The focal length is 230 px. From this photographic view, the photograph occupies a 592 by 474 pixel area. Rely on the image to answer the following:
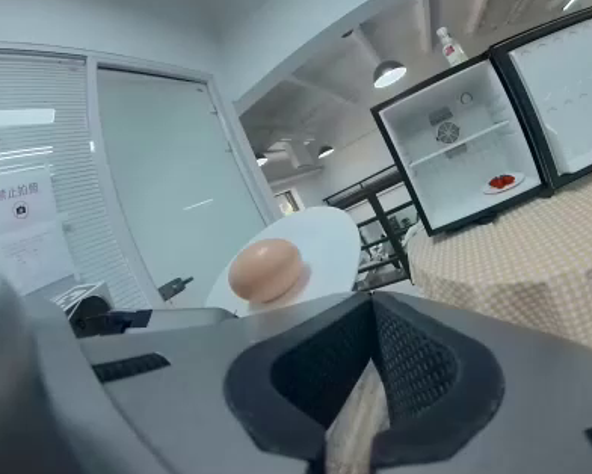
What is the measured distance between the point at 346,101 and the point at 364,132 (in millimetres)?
817

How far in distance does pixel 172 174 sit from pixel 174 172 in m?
0.02

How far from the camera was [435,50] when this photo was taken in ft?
10.13

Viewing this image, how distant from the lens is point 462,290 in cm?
44.7

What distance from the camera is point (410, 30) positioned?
9.207 feet

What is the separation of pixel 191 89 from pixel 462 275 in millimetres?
2095

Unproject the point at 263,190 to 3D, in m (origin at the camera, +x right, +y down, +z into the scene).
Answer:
(-0.265, -0.357, 1.854)

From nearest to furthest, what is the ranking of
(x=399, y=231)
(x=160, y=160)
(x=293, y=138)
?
(x=160, y=160), (x=399, y=231), (x=293, y=138)

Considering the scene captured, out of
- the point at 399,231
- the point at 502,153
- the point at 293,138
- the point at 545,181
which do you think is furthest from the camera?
the point at 293,138

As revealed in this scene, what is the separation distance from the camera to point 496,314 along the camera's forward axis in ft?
1.24

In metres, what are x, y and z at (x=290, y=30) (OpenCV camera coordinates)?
(-0.157, -1.542, 1.359)

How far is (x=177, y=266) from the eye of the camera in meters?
1.31

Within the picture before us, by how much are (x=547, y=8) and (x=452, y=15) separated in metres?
2.04

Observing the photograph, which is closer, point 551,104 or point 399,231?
point 551,104

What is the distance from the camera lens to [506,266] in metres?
0.36

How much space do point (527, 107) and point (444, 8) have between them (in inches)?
177.76

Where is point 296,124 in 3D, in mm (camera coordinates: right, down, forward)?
(-81, -2317, 4486)

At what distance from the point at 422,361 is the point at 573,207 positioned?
659mm

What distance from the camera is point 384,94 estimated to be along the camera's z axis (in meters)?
3.99

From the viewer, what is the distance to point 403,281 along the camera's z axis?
1733 millimetres

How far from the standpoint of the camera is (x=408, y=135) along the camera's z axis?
0.74m

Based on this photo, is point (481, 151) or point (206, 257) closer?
point (481, 151)

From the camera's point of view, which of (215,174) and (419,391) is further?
(215,174)
